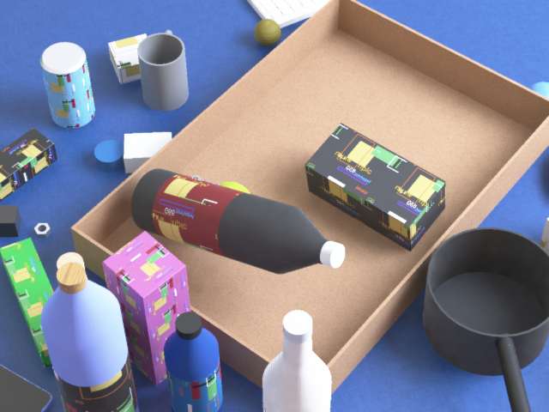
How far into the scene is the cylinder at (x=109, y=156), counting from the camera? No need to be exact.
Roughly 1.8 m.
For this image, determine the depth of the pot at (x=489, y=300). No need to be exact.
Roughly 1.6 m.
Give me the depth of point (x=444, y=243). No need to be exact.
Roughly 1.6 m.
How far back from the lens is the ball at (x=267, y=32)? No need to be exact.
Roughly 1.9 m.
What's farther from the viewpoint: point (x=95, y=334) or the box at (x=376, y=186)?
The box at (x=376, y=186).
